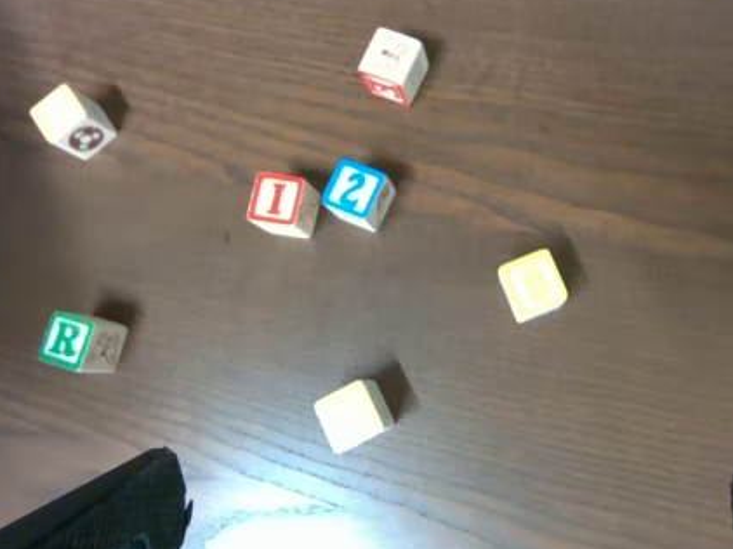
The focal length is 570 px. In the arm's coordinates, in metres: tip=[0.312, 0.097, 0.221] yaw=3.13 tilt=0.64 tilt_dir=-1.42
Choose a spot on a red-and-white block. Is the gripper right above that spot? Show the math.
Red-and-white block: pixel (283, 209)
Going straight down, the gripper lands at: (501, 428)
Offset right in the image ≈ -0.122 m
Offset up in the image ≈ 0.124 m
Image right, in the arm's axes = (cos(yaw), sin(yaw)) = (cos(3.13), sin(3.13)) = (-1.000, 0.012)
Image up, in the arm's axes = (-sin(yaw), cos(yaw)) = (-0.012, -1.000)
Move = offset right × image right + offset up × image up = -0.122 × (-1.000, 0.012) + 0.124 × (-0.012, -1.000) = (0.121, -0.125) m
Goal = tip + move = (0.312, 0.097) + (0.121, -0.125) = (0.433, -0.028) m
Distance to move = √(0.121² + (-0.125)²) = 0.174 m
Lined up (within 0.02 m)? 0.174 ≥ 0.02, so no
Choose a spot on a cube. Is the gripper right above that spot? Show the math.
Cube: pixel (395, 59)
Going straight down, the gripper lands at: (501, 428)
Offset right in the image ≈ -0.058 m
Offset up in the image ≈ 0.213 m
Image right, in the arm's axes = (cos(yaw), sin(yaw)) = (cos(3.13), sin(3.13)) = (-1.000, 0.012)
Image up, in the arm's axes = (-sin(yaw), cos(yaw)) = (-0.012, -1.000)
Move = offset right × image right + offset up × image up = -0.058 × (-1.000, 0.012) + 0.213 × (-0.012, -1.000) = (0.055, -0.214) m
Goal = tip + move = (0.312, 0.097) + (0.055, -0.214) = (0.367, -0.117) m
Distance to move = √(0.055² + (-0.214)²) = 0.221 m
Lined up (within 0.02 m)? 0.221 ≥ 0.02, so no
